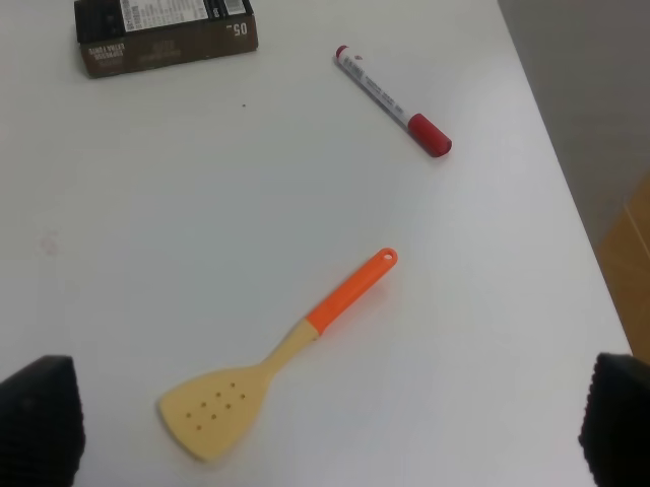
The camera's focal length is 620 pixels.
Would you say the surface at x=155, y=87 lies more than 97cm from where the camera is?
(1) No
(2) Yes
1
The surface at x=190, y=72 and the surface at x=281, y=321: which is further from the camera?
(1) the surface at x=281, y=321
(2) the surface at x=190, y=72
2
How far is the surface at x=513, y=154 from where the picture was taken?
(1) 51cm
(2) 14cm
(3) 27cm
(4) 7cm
1
